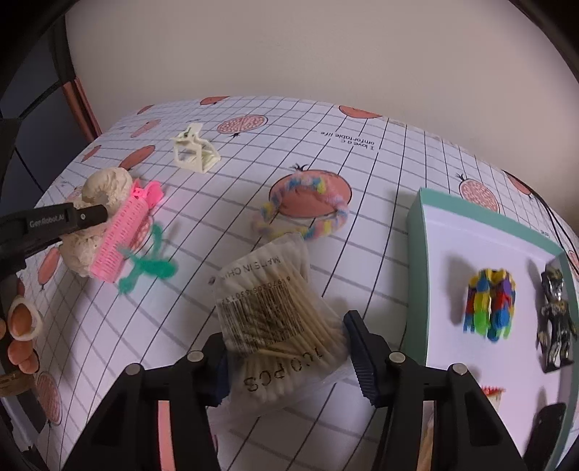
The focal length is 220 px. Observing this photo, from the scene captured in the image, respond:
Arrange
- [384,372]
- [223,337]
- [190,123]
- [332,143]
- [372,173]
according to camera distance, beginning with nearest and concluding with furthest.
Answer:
1. [384,372]
2. [223,337]
3. [372,173]
4. [332,143]
5. [190,123]

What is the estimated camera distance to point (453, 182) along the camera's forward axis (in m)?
0.20

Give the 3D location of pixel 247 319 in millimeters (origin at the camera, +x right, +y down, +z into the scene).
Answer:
(-21, 29, 97)

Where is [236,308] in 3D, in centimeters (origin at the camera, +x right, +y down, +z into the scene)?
(-2.6, 2.5, 9.9)

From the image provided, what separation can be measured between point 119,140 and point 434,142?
0.60 metres

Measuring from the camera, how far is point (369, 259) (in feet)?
0.49

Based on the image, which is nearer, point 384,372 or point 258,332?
point 384,372

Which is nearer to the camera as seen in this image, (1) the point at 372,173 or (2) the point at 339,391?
(2) the point at 339,391

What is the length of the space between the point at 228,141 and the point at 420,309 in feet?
0.89

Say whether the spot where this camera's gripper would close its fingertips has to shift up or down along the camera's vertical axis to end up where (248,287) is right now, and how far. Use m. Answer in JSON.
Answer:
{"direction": "up", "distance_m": 0.022}

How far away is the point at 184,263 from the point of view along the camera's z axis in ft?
0.51

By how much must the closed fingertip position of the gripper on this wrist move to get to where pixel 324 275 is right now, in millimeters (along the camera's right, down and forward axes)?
(20, -24, 17)

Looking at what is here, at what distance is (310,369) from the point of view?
0.09 metres

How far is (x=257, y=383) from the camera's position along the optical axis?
8.4 cm

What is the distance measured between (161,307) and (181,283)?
24mm

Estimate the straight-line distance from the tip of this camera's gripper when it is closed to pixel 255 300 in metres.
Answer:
0.04

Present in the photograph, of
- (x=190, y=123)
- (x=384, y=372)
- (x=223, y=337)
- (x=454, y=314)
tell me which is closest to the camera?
(x=384, y=372)

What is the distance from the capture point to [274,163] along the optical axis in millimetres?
212

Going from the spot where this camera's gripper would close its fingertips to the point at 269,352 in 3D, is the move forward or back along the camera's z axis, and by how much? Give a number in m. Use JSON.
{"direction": "back", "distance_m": 0.039}

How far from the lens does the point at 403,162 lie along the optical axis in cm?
21.0

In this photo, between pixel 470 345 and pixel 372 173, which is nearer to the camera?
pixel 470 345

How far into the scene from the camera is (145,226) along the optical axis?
17.9 centimetres

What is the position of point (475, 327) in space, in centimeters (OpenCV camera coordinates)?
(11.3, 4.4, 9.8)

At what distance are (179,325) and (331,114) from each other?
31.9 cm

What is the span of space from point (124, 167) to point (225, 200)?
9.07 inches

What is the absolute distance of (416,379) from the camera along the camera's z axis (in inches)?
2.36

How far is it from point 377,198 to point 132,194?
9.02 inches
